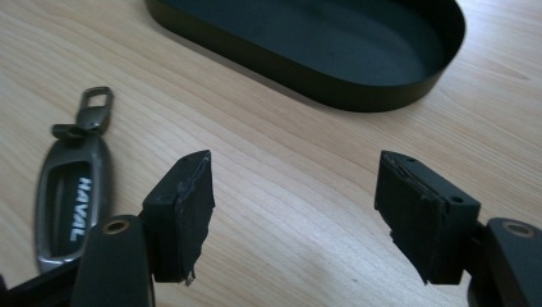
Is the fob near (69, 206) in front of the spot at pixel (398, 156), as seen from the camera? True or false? false
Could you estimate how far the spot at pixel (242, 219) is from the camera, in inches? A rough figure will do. 7 inches
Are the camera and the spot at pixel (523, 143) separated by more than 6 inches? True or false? true
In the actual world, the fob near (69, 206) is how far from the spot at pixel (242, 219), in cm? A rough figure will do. 10 centimeters
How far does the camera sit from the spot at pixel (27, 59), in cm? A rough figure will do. 23 centimeters
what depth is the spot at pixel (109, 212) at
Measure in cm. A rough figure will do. 17 centimeters
